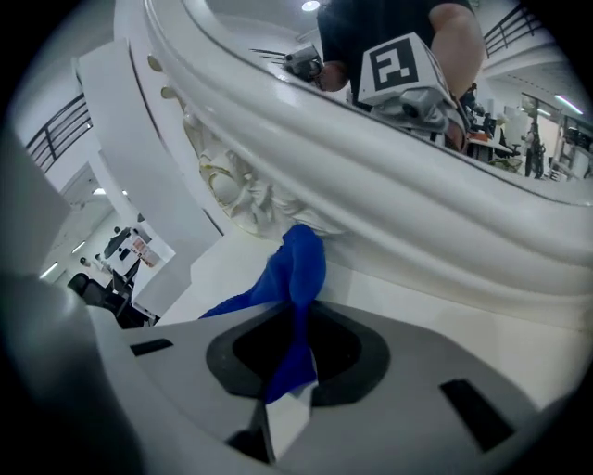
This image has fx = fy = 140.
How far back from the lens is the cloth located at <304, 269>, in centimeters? 11 cm
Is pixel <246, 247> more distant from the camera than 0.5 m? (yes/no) No
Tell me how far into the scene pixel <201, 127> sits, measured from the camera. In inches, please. 4 in
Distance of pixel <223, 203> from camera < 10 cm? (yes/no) No
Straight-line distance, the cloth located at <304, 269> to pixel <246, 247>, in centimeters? 15 cm
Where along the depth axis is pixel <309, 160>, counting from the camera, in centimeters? 6 cm
